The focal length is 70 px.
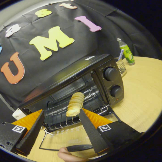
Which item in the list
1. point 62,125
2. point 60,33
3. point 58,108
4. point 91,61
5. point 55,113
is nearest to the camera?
point 91,61

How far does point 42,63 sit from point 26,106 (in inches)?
18.73

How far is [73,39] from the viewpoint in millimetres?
549

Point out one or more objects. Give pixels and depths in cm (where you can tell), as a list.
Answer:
- black toaster oven [71,73]
- pale ridged bread roll [75,104]: 20.2 cm
- green bottle [126,53]
- door handle [78,147]
- wire rack [60,118]
- wire basket [121,66]

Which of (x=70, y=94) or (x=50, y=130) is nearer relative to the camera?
(x=50, y=130)

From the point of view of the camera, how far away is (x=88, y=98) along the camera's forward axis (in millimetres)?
295

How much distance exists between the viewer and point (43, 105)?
279 mm

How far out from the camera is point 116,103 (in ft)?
0.702

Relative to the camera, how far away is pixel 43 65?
0.540 metres

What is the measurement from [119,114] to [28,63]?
2.400 feet

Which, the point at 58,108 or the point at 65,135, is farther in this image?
the point at 58,108

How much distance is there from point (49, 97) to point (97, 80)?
294 millimetres

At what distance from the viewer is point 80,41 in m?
0.554

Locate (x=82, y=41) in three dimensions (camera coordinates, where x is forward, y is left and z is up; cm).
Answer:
(55.7, -4.0, 39.2)

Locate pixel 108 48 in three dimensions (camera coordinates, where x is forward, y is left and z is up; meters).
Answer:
(0.614, -0.286, 0.348)

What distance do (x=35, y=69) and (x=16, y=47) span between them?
40.6 centimetres

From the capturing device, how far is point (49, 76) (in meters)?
0.556

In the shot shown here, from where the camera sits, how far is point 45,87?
195mm
